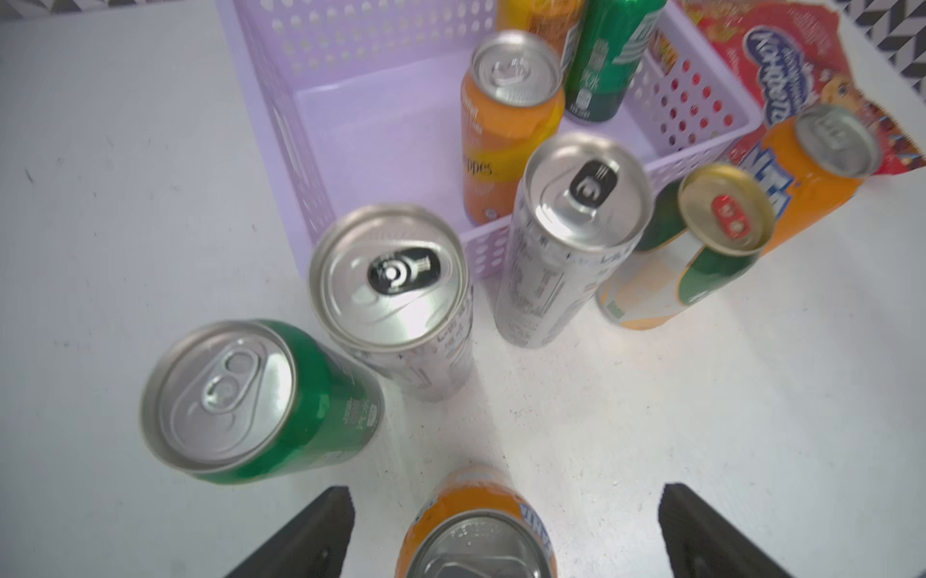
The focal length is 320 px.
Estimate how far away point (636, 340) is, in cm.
27.2
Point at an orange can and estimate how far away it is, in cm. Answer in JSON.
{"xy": [512, 99], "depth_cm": 18.9}
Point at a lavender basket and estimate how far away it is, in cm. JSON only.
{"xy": [348, 71], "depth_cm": 31.7}
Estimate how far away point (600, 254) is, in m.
0.13
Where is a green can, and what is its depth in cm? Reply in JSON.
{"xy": [619, 27], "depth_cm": 25.4}
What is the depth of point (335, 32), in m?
0.29
